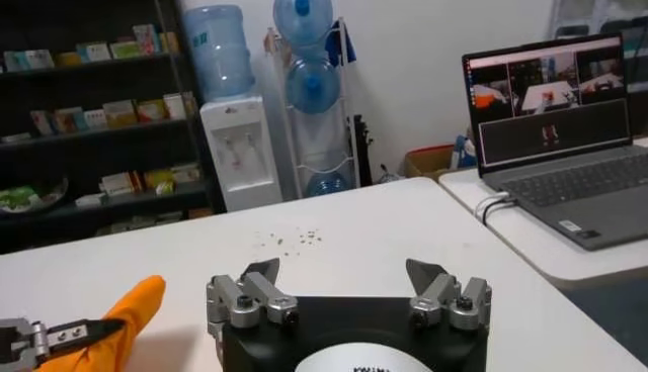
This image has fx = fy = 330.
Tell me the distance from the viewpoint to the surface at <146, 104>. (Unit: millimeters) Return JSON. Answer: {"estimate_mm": 1775}
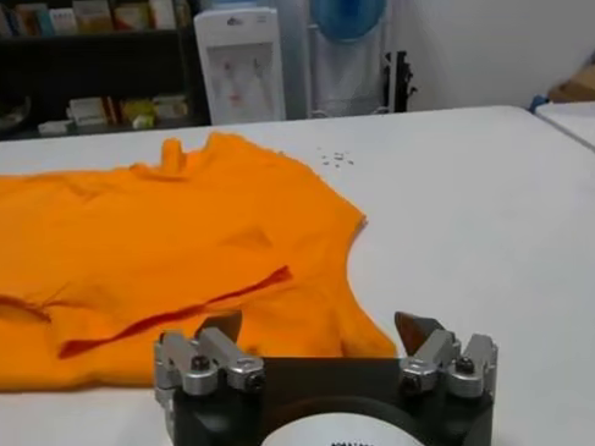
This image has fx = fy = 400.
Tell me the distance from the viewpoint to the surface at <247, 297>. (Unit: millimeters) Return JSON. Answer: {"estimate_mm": 276}
